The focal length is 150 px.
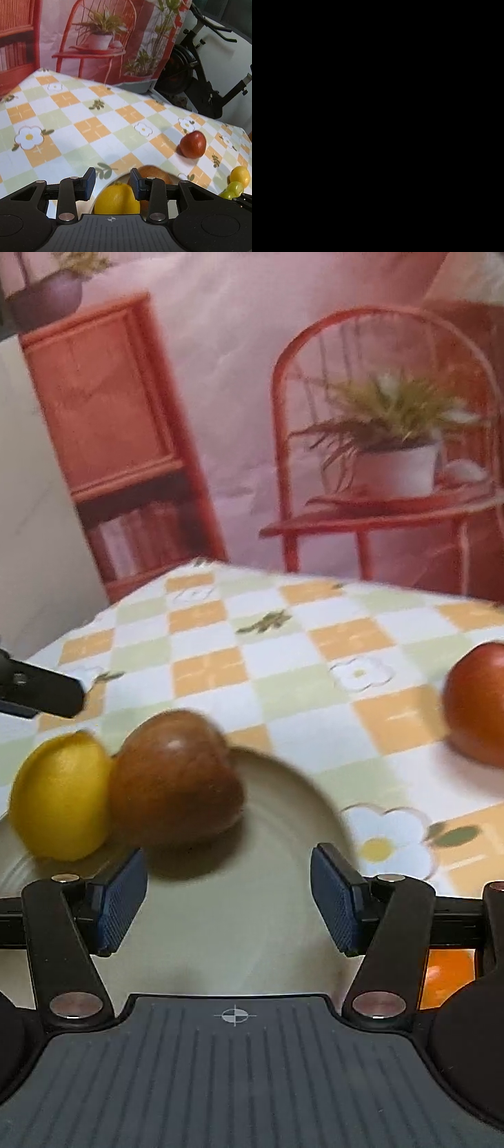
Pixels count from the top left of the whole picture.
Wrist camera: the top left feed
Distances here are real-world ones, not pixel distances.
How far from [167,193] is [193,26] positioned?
142.4cm

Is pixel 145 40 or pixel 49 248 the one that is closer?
pixel 49 248

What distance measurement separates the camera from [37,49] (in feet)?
1.64

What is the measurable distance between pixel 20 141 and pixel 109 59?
739 mm

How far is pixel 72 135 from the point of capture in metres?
0.27

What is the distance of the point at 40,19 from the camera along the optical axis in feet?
1.36

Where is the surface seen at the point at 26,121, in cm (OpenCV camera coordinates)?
(-19.2, -1.2, 25.5)

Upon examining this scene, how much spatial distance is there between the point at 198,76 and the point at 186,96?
0.935ft

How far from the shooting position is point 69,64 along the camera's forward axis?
0.68 m

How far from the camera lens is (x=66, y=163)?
226mm

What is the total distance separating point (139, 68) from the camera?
106.4cm

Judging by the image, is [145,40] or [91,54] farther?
[145,40]

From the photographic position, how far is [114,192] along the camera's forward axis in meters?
0.16

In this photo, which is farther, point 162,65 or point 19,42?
point 162,65

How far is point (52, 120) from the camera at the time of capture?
11.00 inches

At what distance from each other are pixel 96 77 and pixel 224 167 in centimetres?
78.1

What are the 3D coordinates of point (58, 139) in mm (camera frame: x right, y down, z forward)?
(-119, 24, 252)
